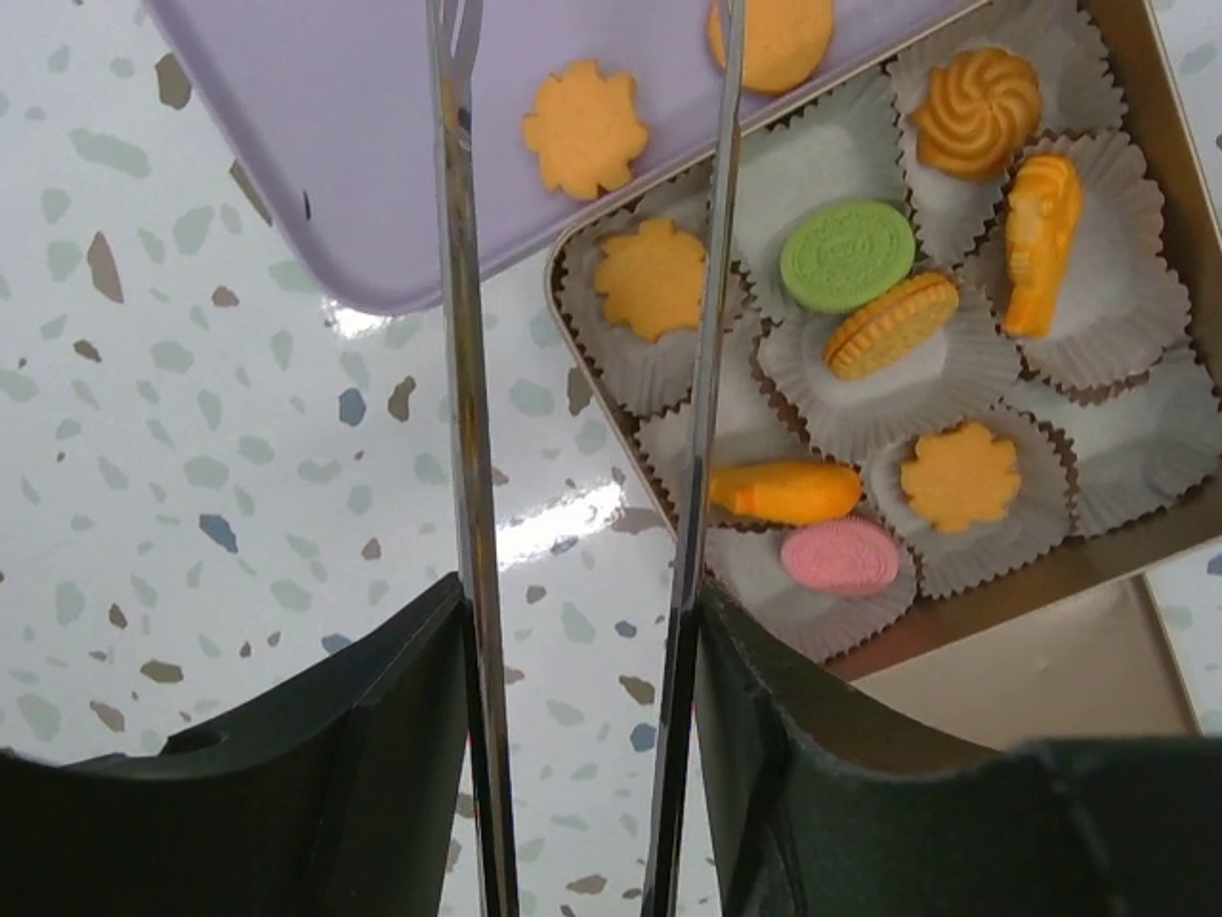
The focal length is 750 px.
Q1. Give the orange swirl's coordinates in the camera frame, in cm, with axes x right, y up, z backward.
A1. (11.8, 11.6, -24.1)

